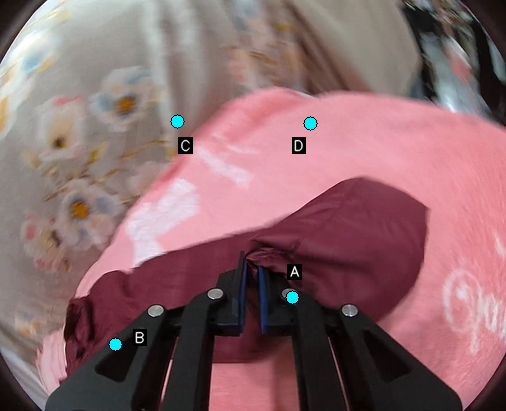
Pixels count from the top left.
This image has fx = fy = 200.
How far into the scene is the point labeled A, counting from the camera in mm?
73 millimeters
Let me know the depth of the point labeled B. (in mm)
42 millimeters
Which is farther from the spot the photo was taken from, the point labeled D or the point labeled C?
the point labeled C
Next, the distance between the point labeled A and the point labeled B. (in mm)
73 millimeters
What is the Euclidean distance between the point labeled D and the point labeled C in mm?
365 millimeters
